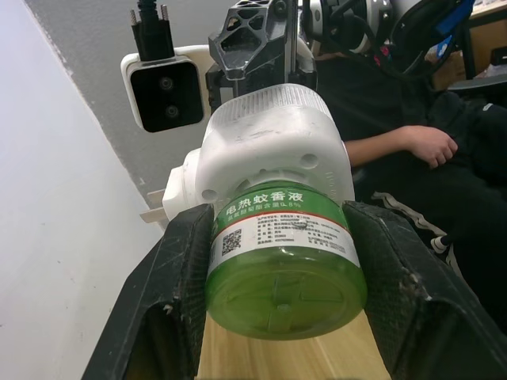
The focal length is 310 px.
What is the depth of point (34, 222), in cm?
32.7
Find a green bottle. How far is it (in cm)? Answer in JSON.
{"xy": [286, 279], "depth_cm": 7.1}
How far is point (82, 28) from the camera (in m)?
0.562
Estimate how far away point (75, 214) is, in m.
0.409
